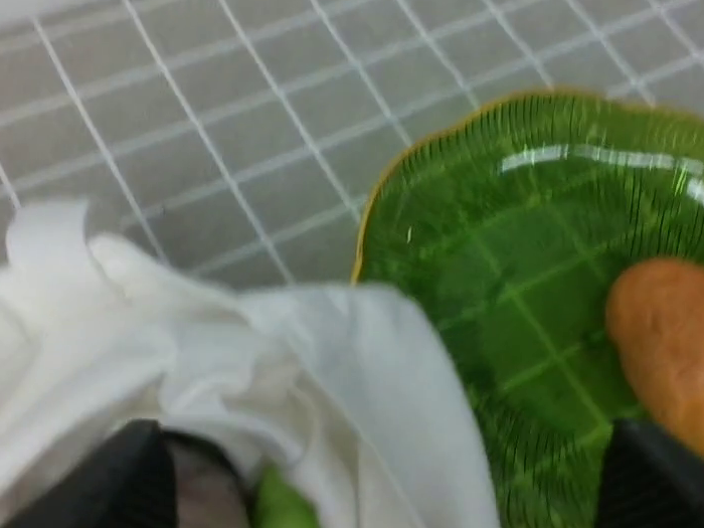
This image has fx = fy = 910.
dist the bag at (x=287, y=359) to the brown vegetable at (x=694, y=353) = 22.5 cm.
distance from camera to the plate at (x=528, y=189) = 46.1 cm.
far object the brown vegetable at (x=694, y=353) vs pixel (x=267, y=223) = Pixel (x=267, y=223).
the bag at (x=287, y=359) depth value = 22.5 cm.
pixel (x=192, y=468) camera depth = 21.2 cm.
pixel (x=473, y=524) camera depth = 23.4 cm.
